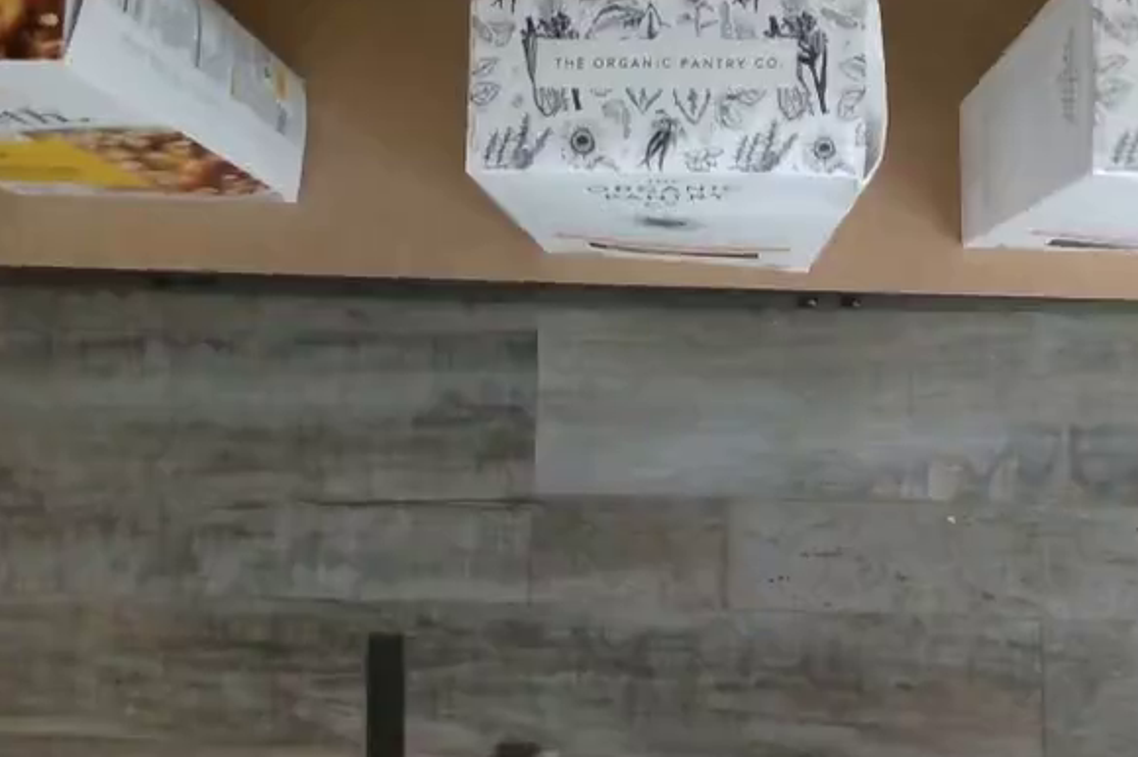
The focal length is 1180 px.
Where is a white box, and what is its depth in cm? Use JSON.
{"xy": [673, 110], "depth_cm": 34.6}
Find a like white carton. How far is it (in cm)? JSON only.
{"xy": [1109, 100], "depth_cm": 34.3}
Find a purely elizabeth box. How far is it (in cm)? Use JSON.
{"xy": [138, 51], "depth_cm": 38.4}
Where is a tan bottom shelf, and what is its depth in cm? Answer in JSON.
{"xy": [393, 51], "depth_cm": 54.7}
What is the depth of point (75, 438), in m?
0.614
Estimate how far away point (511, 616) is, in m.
0.589
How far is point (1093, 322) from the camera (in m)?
0.586
